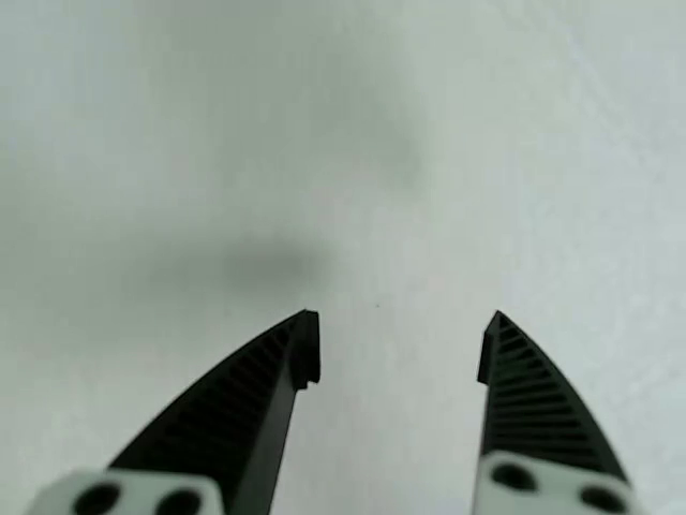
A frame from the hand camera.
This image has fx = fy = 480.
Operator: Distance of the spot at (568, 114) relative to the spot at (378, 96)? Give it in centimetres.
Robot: 6.6 centimeters
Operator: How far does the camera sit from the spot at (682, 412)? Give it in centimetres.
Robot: 17.3 centimeters
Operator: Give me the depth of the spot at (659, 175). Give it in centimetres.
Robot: 16.8 centimeters
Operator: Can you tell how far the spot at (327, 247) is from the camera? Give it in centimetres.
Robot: 17.8 centimeters
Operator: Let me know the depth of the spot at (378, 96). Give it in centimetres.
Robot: 17.3 centimeters
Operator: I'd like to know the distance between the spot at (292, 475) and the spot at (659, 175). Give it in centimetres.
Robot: 17.1 centimeters
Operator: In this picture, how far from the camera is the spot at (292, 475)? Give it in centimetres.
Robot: 18.5 centimeters
